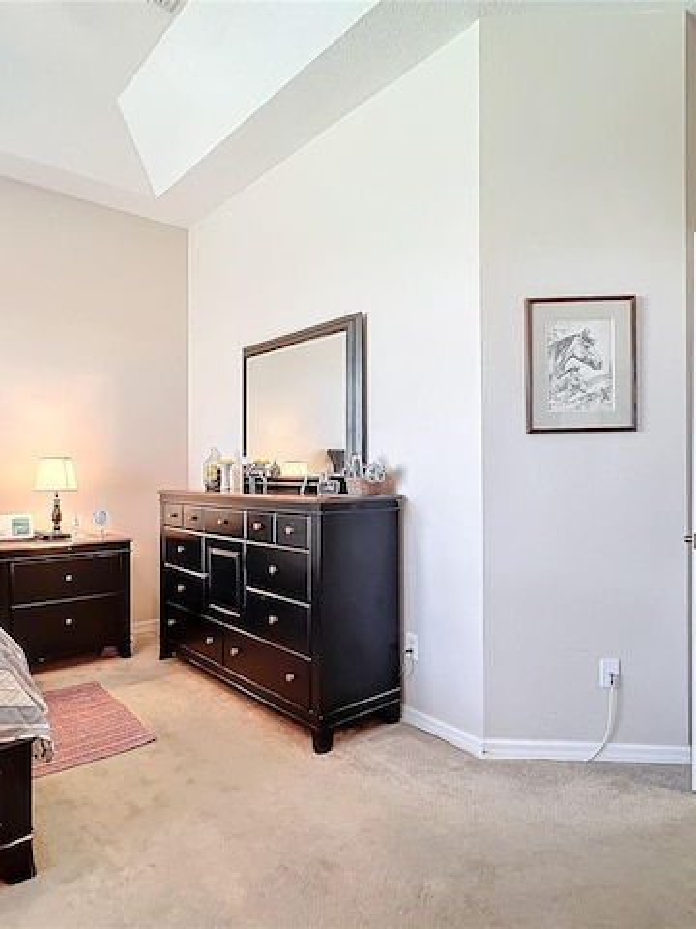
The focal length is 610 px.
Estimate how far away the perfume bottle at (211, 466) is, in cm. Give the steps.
Edge pixels: (212, 447), (211, 491)
Real span ~ 27.1 cm
Apparent span = sqrt((212 - 211)**2 + (491 - 447)**2) = 44 px
Distance = focal length * real span / apparent span = 610 * 27.1 / 44 = 375.7 cm
